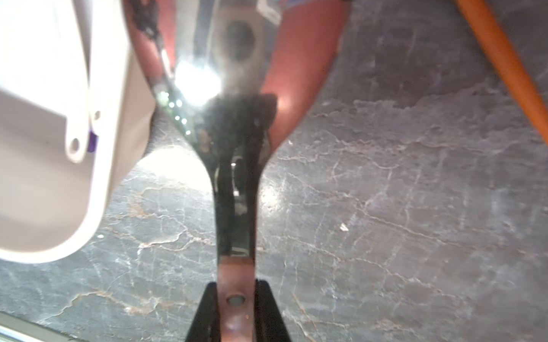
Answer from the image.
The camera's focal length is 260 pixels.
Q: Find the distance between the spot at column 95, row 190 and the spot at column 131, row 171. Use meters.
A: 0.075 m
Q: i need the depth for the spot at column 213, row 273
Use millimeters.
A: 189 mm
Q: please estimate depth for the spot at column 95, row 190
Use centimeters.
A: 8.8 cm
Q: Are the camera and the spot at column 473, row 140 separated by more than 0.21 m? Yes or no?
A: no
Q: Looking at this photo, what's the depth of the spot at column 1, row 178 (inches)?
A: 4.8 in
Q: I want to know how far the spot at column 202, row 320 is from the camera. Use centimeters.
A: 7.5 cm
